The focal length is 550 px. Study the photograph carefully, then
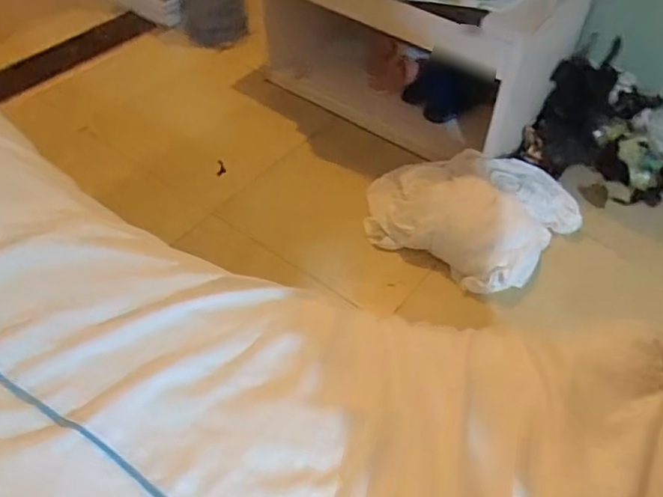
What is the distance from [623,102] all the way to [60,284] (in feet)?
5.272

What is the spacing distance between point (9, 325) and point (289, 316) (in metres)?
0.336

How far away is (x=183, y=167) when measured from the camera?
5.845 feet

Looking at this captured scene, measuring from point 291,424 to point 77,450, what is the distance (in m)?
0.223

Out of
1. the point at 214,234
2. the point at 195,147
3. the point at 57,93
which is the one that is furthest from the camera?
the point at 57,93

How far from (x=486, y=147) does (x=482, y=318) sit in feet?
2.383

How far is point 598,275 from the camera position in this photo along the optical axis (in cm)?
146.2

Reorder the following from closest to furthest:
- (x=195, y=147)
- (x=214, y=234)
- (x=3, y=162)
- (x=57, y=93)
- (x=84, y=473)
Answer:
(x=84, y=473) < (x=3, y=162) < (x=214, y=234) < (x=195, y=147) < (x=57, y=93)

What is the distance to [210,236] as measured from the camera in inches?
61.18

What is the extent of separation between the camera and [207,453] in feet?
1.949

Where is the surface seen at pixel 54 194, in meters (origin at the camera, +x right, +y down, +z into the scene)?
(-0.423, -0.082, 0.868)

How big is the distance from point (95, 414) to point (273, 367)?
0.648ft

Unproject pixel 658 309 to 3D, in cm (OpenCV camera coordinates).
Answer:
(84.5, 15.8, 139.0)

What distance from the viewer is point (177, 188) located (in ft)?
5.841

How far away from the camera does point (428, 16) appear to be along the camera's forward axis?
4.935ft

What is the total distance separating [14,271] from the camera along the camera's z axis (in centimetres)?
73.0

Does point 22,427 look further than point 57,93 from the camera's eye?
No

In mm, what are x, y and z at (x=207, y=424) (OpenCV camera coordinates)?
(-136, 193, 613)

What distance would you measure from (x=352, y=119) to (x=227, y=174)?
1.556 feet

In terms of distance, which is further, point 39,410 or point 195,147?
point 195,147

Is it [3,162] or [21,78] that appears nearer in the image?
[3,162]

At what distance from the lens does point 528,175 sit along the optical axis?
5.121 feet

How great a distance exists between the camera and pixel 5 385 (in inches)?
25.40
